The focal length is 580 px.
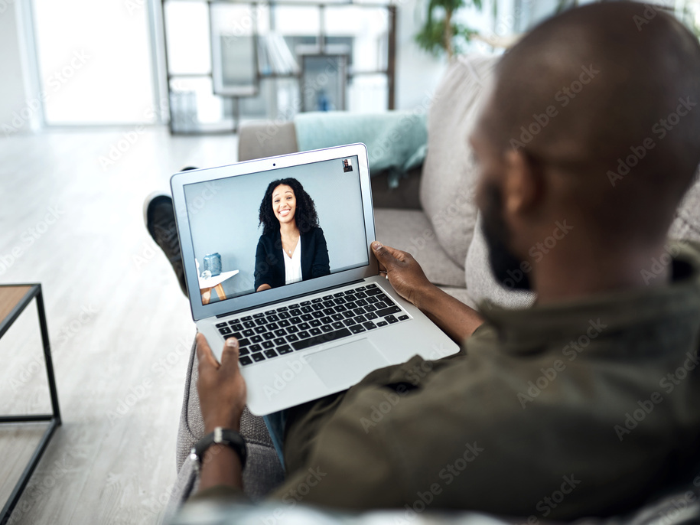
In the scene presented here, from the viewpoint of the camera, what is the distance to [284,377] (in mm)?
890

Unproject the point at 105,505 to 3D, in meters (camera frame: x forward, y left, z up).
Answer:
(1.36, 0.57, -0.57)

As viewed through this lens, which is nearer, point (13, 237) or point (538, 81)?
point (538, 81)

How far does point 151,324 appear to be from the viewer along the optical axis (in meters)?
2.12

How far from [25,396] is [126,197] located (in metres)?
1.91

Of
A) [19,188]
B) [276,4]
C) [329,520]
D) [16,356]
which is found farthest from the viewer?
[276,4]

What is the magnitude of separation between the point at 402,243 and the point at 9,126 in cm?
432

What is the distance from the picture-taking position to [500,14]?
5291 mm

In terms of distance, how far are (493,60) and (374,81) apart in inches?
127

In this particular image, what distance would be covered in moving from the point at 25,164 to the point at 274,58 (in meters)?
2.01

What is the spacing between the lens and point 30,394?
1.73 meters

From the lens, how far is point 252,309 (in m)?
1.07

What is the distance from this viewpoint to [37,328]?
206 centimetres

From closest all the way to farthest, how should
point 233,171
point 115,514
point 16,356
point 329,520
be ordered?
point 329,520, point 233,171, point 115,514, point 16,356

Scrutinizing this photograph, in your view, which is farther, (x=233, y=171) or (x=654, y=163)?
(x=233, y=171)

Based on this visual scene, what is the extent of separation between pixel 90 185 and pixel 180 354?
2098mm

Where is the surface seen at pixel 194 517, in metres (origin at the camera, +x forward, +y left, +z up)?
(0.47, 0.13, -0.21)

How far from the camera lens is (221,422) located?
2.60 ft

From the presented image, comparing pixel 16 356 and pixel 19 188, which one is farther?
pixel 19 188

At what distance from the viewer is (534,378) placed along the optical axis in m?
0.51

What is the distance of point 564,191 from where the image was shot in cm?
54

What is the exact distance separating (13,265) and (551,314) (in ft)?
8.53

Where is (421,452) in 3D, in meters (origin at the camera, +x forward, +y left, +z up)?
(0.52, -0.06, -0.17)
